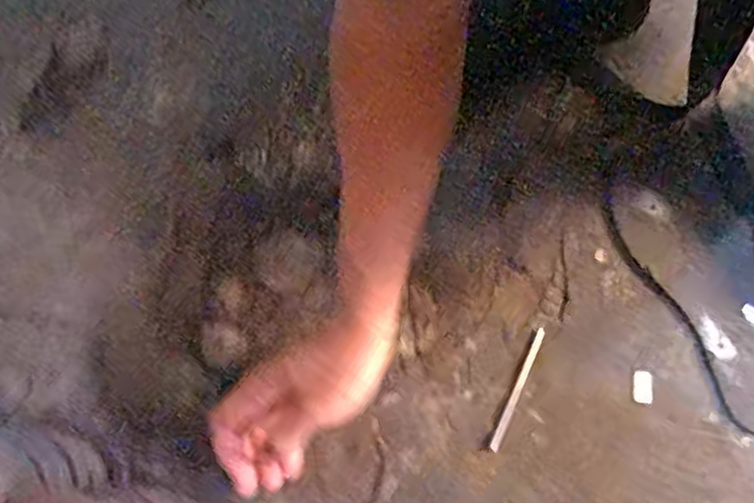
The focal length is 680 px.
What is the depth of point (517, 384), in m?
0.54
